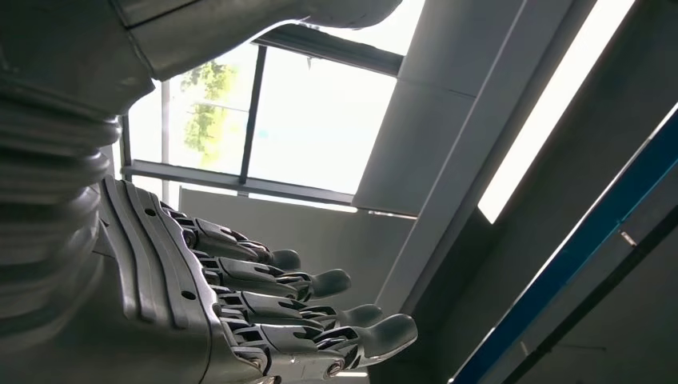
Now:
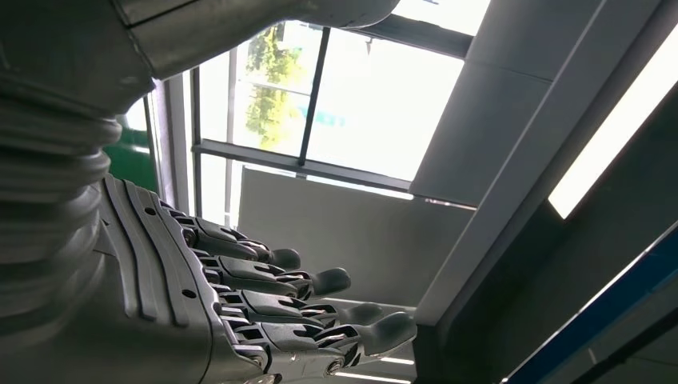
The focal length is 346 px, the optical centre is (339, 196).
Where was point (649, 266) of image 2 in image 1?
[562, 263]
